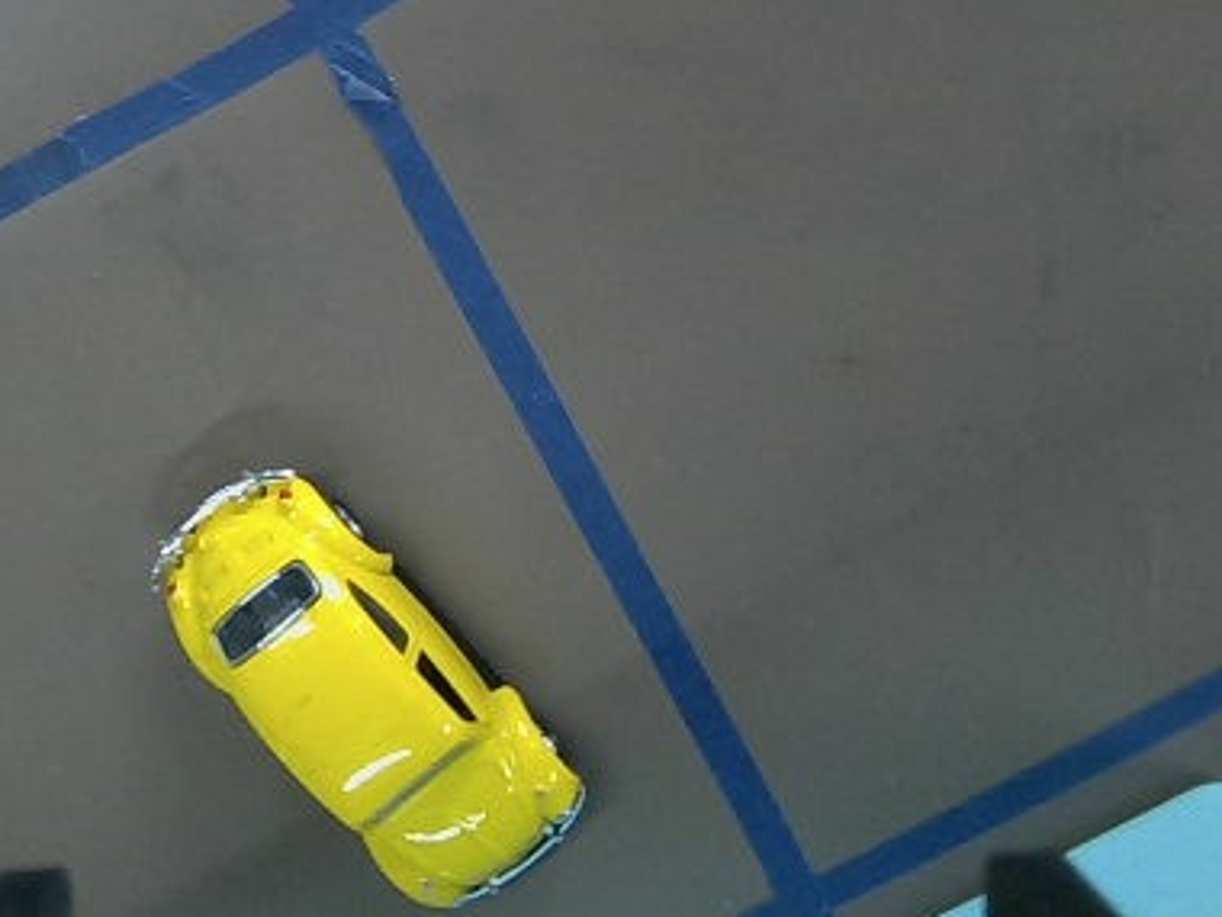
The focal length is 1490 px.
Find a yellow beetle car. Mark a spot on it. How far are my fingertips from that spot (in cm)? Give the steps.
Where the fingertips would meet: pixel (522, 903), depth ≈ 16.0 cm
Yellow beetle car: pixel (297, 619), depth ≈ 31.5 cm
Forward = object depth - fingertip depth = 31.5 - 16.0 = 15.5 cm
Right of the fingertips ≈ -3.7 cm
Down from the fingertips ≈ -0.2 cm
Distance = √(forward² + right² + down²) = √(15.5² + (-3.7)² + (-0.2)²) = 15.9 cm
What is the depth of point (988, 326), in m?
0.34
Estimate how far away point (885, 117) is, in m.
0.33
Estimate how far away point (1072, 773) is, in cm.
35.2
